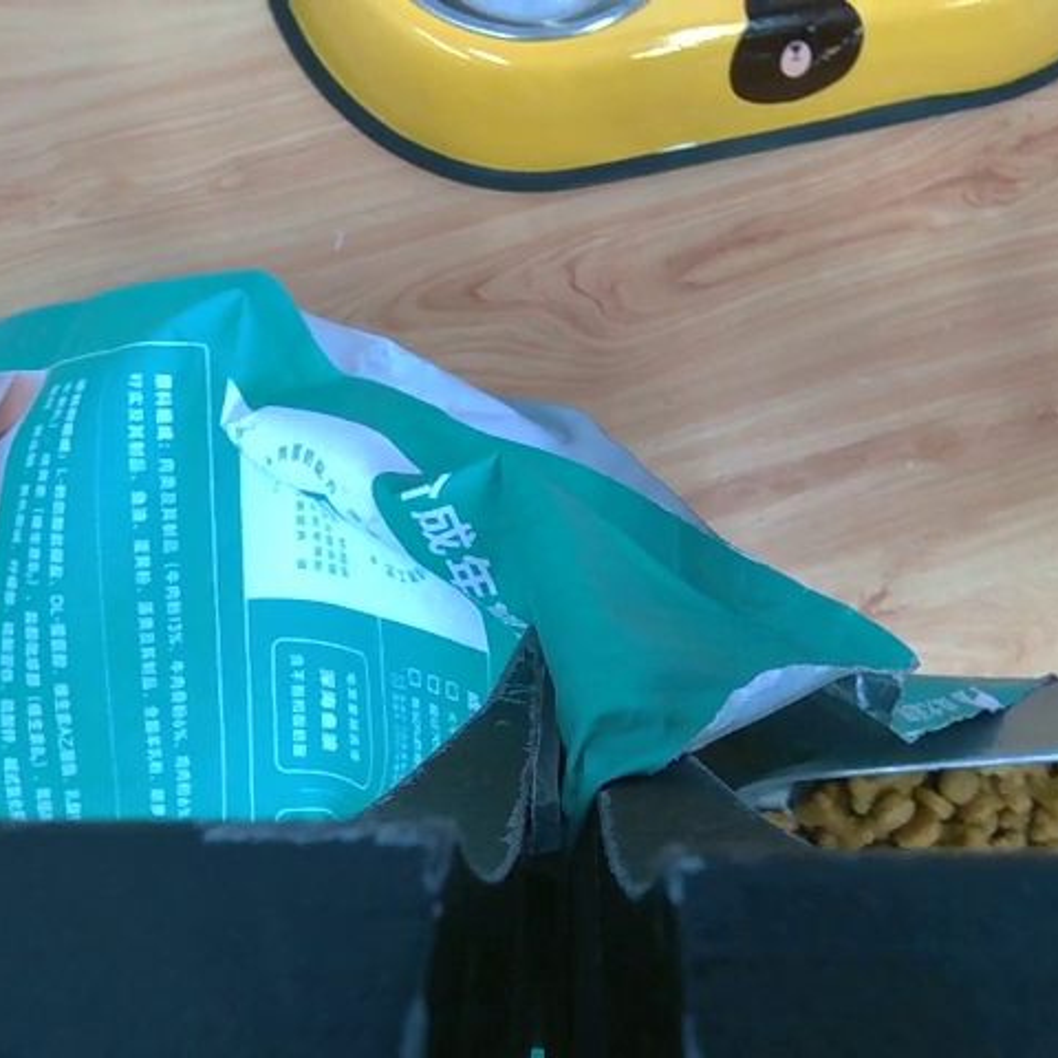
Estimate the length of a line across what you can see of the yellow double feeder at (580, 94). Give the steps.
Actual size ≈ 28.3 cm
Edges: (325, 94), (1019, 94)
Size in the image = 1019 − 325 = 694 px
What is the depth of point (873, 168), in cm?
39.3
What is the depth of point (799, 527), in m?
0.402
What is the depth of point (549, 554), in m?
0.134
